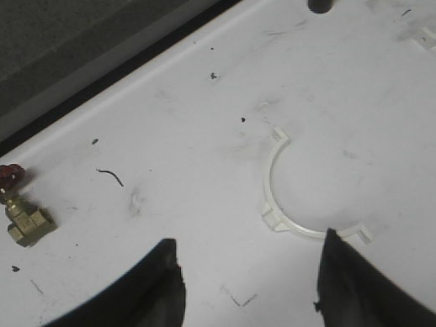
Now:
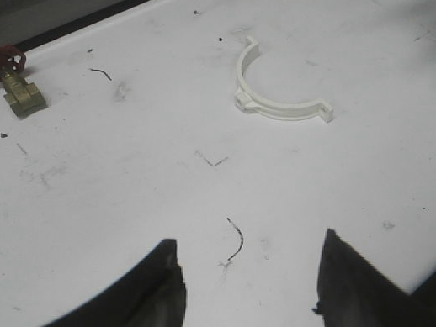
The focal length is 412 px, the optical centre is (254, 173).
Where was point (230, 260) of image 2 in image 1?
out of view
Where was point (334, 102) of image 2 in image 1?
[375, 214]
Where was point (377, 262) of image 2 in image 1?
out of view
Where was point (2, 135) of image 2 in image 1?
[14, 269]
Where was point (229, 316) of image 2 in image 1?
out of view
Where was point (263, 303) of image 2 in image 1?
out of view
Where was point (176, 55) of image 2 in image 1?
[193, 144]
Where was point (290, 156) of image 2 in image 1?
hidden
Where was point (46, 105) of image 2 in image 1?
[55, 225]
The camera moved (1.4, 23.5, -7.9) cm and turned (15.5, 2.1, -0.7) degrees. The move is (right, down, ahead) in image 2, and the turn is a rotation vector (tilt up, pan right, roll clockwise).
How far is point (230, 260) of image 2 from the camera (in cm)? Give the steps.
Match in image 1: out of view, so can't triangulate
Depth by eye ≈ 36.5 cm
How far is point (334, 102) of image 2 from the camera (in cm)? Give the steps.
Match in image 1: (375, 214)
Lens distortion: small
Corrected for the turn = (375, 214) rotated by (-15.5, -2.1, 0.7) degrees = (365, 333)
Shift in y = 333 − 102 = 231 px
Pixels from centre = 333 − 173 = 160 px
Depth = (focal length × move down − pixels from centre × move ahead) ÷ shift = (412 × 23.5 − 160 × (-7.9)) ÷ 231 = (9682 − (-1264)) ÷ 231 = 10946 ÷ 231 = 47.4 cm
